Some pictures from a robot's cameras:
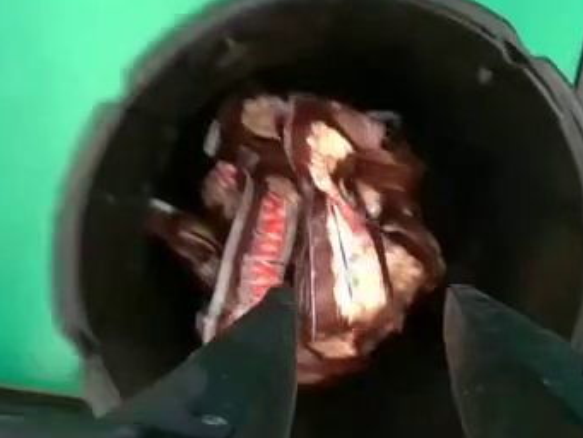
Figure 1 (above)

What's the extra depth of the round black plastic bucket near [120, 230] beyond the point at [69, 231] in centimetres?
approximately 4.1 cm
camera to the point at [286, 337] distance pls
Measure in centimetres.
approximately 9.1 cm
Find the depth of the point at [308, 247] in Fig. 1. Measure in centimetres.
approximately 21.3 cm
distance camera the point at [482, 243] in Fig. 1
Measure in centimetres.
approximately 23.7 cm
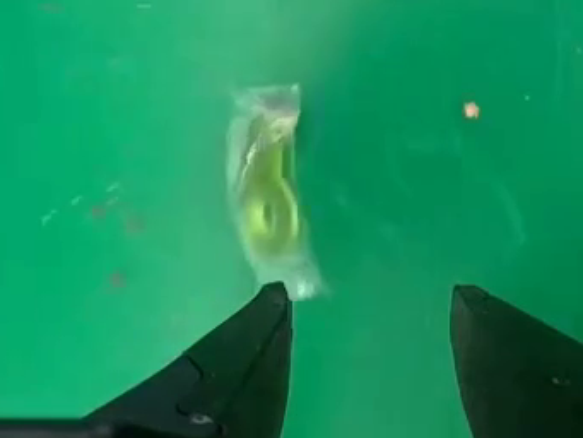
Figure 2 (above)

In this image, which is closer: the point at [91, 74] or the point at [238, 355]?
the point at [238, 355]
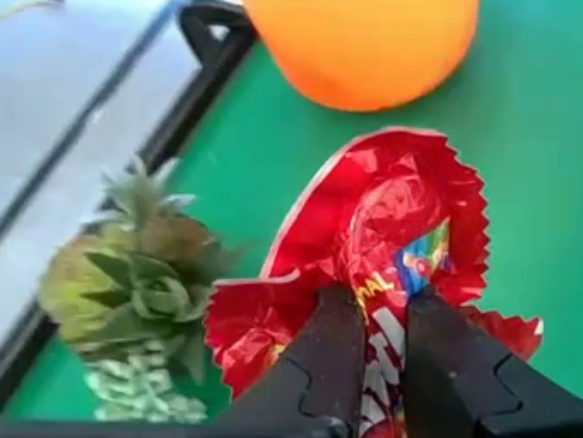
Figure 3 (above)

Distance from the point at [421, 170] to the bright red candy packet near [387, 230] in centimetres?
approximately 1.6 cm
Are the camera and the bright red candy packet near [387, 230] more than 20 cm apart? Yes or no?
no
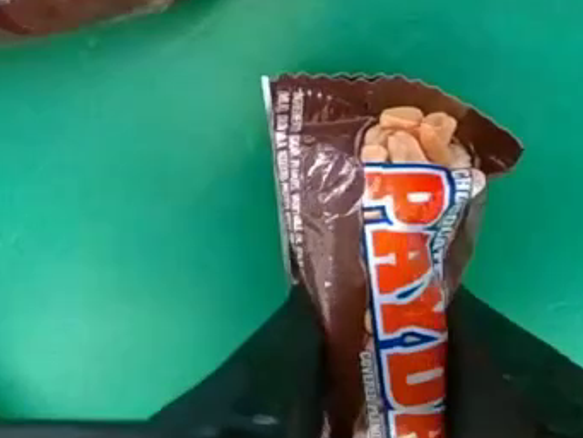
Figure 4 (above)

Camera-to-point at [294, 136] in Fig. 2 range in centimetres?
approximately 19.1 cm
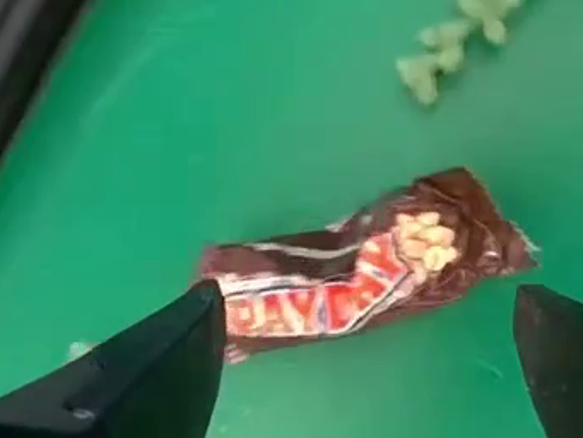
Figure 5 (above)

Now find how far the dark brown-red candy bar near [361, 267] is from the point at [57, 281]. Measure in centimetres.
approximately 11.6 cm
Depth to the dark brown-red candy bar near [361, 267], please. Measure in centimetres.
approximately 14.2 cm
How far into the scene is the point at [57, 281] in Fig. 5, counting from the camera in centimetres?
approximately 19.8 cm
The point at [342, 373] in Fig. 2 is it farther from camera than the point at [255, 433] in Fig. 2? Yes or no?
yes
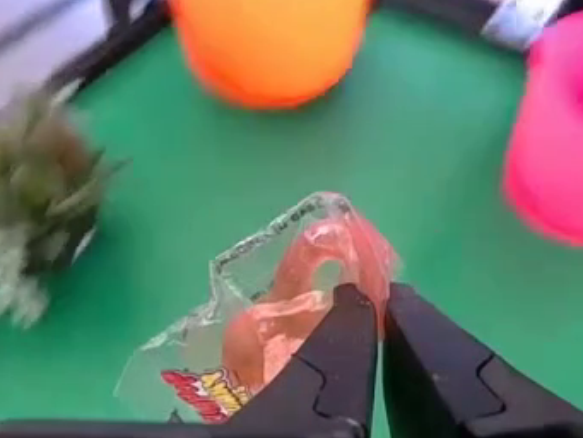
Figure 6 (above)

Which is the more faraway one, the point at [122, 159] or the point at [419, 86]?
the point at [419, 86]
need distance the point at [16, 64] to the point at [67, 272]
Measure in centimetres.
approximately 172.4 cm
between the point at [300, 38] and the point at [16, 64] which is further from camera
the point at [16, 64]
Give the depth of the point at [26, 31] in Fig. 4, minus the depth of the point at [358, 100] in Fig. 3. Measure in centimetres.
-31.3 cm
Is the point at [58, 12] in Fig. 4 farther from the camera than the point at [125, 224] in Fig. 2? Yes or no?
no
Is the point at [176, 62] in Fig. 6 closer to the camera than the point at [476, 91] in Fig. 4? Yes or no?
no
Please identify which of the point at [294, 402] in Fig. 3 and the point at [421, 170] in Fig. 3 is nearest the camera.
the point at [294, 402] in Fig. 3
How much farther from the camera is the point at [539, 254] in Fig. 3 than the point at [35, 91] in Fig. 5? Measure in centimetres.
12.5 cm
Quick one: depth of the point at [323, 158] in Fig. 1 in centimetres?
approximately 21.4 cm
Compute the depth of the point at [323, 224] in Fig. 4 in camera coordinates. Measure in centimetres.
approximately 8.2 cm
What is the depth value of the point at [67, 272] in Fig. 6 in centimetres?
approximately 37.8 cm
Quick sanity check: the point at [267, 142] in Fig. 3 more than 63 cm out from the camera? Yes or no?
no
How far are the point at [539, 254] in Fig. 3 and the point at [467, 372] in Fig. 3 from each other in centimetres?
approximately 27.9 cm
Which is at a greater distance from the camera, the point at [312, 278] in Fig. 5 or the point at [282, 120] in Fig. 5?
the point at [282, 120] in Fig. 5
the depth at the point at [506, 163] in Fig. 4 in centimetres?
approximately 8.5 cm
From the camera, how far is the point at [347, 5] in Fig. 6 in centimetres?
approximately 39.0 cm
